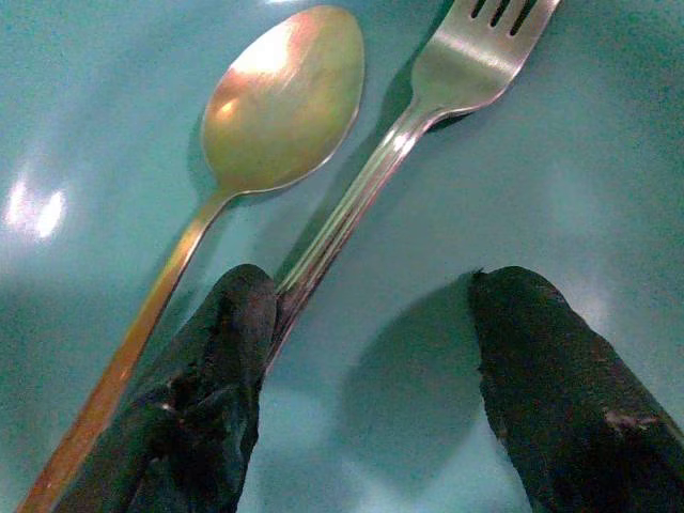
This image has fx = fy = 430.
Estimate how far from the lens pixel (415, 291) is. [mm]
103 mm
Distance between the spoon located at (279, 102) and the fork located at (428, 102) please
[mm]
37 mm
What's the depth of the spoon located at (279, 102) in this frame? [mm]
109 mm
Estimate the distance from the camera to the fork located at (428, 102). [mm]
102 mm
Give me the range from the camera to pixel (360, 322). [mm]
103 mm
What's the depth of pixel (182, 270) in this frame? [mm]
105 mm
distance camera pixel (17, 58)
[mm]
106 mm
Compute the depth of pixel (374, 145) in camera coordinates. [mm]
109 mm
